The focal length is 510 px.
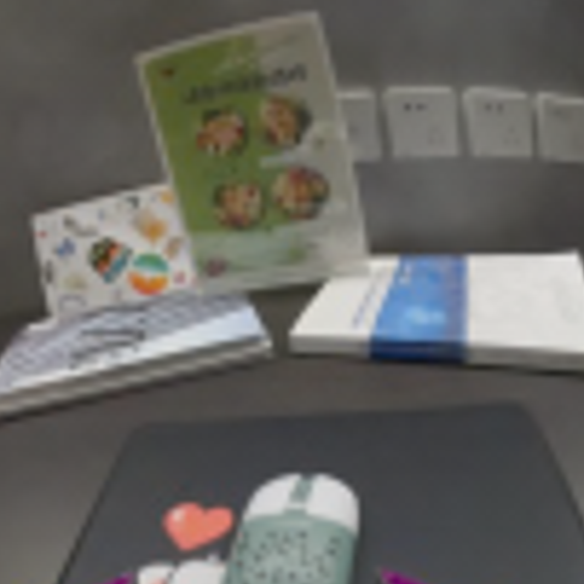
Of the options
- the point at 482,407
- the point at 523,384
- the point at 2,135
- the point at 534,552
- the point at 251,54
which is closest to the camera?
the point at 534,552

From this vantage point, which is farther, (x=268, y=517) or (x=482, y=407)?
(x=482, y=407)

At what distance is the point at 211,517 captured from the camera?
0.888ft

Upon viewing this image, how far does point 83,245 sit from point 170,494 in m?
0.45

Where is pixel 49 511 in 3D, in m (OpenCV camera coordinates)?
(-0.164, 0.144, 0.290)

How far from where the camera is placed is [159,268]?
65.7cm

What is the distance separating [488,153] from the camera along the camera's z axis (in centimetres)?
60.9

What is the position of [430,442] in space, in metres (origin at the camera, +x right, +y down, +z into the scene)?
(0.095, 0.097, 0.321)

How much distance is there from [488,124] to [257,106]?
0.961 ft

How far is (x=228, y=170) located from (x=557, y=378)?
409 mm

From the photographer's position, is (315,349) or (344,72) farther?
(344,72)

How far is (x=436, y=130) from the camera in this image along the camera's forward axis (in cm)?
60.6

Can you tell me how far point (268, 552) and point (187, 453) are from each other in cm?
14.4

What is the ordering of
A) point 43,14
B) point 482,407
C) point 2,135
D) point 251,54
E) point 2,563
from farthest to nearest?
1. point 2,135
2. point 43,14
3. point 251,54
4. point 482,407
5. point 2,563

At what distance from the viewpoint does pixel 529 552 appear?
0.22 meters

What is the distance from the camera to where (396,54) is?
1.906ft

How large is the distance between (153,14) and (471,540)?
667mm

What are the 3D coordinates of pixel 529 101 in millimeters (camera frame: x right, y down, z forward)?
(313, -264, 580)

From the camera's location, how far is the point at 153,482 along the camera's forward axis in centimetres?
30.8

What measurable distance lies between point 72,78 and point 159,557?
0.63 metres

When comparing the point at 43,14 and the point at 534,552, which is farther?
the point at 43,14

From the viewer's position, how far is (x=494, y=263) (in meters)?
0.56

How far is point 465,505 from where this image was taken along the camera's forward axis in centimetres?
26.0
